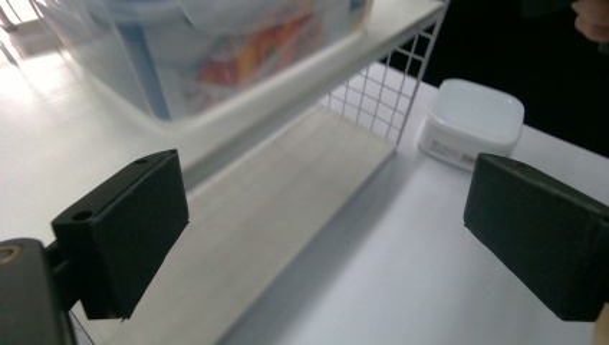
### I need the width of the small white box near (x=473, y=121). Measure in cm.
10.9

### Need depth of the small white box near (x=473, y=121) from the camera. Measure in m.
0.398

